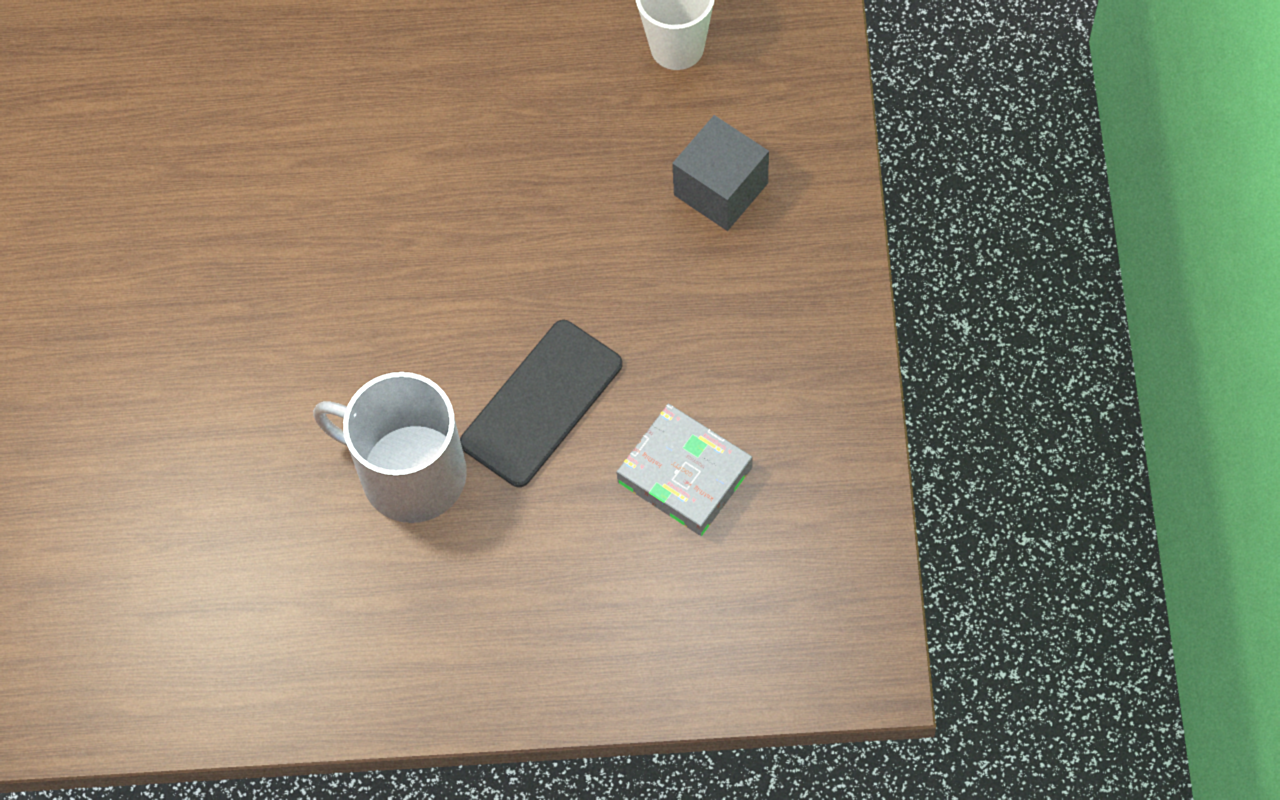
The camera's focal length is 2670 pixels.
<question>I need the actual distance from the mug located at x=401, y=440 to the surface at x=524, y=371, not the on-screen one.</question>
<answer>0.12 metres.</answer>
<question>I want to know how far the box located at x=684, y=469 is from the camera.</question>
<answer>2.14 metres.</answer>
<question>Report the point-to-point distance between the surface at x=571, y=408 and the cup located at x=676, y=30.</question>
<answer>0.33 metres.</answer>
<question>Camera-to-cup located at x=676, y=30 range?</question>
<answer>2.24 metres.</answer>
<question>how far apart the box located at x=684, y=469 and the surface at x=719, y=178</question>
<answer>0.25 metres.</answer>
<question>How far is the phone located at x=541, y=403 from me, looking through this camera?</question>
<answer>2.19 metres.</answer>
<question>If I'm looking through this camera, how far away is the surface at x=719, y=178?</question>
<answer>2.21 metres.</answer>
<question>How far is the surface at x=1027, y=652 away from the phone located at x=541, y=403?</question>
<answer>0.92 metres.</answer>
